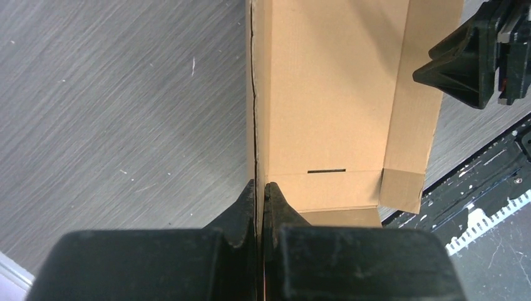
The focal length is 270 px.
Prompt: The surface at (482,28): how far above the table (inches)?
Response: 7.1 in

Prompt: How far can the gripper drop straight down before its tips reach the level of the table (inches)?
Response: 9.8 in

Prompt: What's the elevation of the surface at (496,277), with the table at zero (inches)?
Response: 0.0 in

